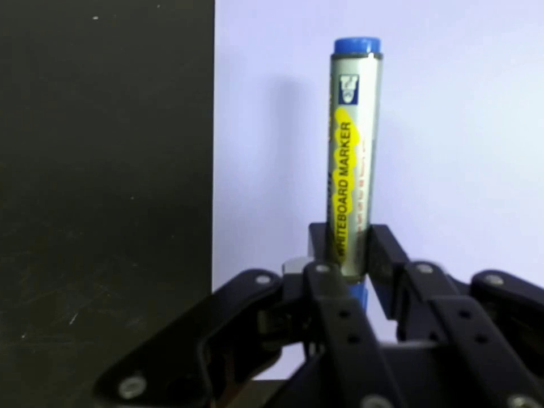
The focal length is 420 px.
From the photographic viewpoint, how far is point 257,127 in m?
0.212

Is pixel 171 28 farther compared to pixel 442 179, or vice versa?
pixel 442 179

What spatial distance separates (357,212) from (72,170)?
14.4 centimetres

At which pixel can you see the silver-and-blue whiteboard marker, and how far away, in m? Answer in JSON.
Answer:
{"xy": [353, 159], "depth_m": 0.149}

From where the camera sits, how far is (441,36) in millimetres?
207

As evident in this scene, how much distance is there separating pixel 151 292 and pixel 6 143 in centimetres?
10.5

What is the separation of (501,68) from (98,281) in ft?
0.799

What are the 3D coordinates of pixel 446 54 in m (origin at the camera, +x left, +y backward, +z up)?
(-0.088, -0.210, 0.076)

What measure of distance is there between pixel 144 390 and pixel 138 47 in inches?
6.37

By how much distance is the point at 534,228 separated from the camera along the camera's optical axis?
249mm

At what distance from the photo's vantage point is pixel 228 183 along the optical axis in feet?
0.723

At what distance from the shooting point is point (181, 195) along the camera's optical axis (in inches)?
8.66

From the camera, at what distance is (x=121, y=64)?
0.644 ft

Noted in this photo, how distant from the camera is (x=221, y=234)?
230 mm

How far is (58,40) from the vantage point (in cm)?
19.0

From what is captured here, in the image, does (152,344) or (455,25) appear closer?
(152,344)

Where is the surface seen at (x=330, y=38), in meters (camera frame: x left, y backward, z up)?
(-0.028, -0.202, 0.080)

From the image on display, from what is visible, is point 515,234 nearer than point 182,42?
No
